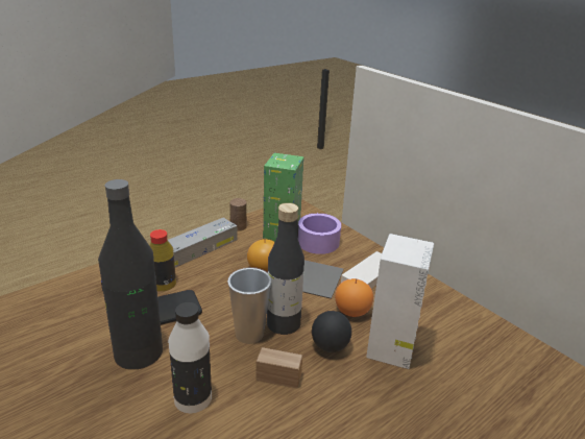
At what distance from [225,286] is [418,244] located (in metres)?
0.40

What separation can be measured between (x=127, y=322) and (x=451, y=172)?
772mm

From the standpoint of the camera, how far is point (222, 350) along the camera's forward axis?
856mm

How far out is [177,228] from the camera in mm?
2882

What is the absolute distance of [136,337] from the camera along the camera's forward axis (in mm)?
783

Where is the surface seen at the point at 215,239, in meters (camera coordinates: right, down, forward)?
(-0.163, 0.042, 1.101)

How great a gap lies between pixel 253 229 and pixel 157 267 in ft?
0.95

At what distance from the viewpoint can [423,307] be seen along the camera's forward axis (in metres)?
0.97

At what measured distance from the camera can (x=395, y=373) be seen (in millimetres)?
826

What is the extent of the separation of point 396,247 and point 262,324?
258mm

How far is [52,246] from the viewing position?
8.800ft

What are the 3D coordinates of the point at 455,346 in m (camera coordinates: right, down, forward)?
(0.276, 0.216, 0.884)

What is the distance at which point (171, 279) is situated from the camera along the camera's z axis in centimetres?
98.3

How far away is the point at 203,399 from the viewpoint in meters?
0.74

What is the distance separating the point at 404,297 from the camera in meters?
0.77

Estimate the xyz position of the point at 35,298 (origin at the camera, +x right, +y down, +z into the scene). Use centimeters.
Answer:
(-46.6, 14.4, 95.3)

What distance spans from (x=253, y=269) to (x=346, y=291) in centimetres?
17.2
